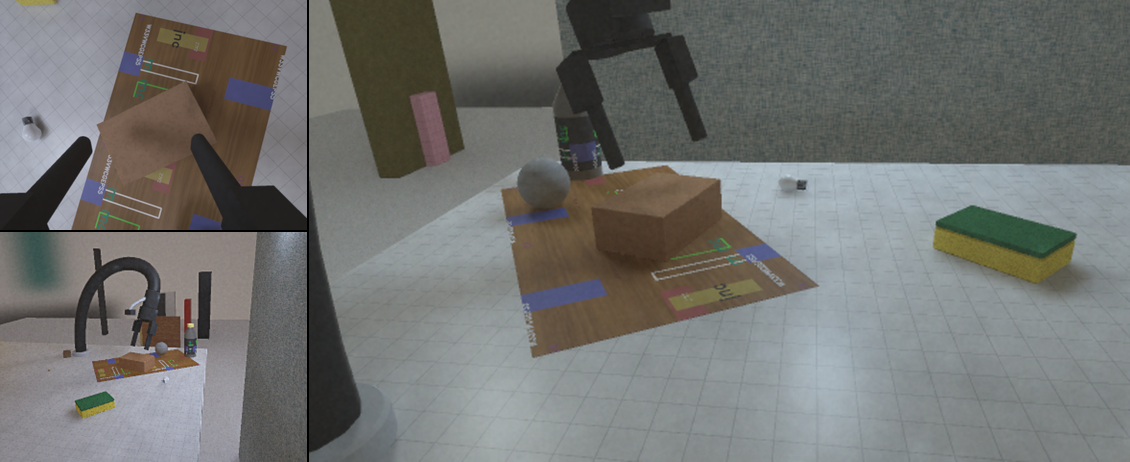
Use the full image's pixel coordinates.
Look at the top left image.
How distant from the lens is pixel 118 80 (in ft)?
0.80

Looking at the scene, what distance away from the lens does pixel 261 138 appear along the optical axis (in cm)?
22.3

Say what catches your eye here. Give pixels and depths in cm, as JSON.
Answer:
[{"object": "box", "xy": [154, 132], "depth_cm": 18.5}, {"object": "bulb", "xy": [30, 130], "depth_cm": 22.9}]

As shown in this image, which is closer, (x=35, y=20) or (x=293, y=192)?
(x=293, y=192)

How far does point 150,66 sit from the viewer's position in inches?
9.53

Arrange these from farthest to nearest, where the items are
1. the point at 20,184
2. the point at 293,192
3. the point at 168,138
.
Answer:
the point at 20,184 → the point at 293,192 → the point at 168,138

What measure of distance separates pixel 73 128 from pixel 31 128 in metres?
0.06

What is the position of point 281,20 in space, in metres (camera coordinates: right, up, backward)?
(0.210, 0.155, -0.232)

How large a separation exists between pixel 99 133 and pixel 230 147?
0.22 metres

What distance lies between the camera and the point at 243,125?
0.742 ft

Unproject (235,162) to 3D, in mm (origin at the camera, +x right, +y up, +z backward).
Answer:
(129, -76, -224)

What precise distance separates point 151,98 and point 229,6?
0.21 metres

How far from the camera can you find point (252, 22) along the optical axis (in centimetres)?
23.5

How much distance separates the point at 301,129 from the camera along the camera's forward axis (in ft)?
0.72

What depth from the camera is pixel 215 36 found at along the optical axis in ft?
0.78

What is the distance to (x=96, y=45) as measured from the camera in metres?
0.25

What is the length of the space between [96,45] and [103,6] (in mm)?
73
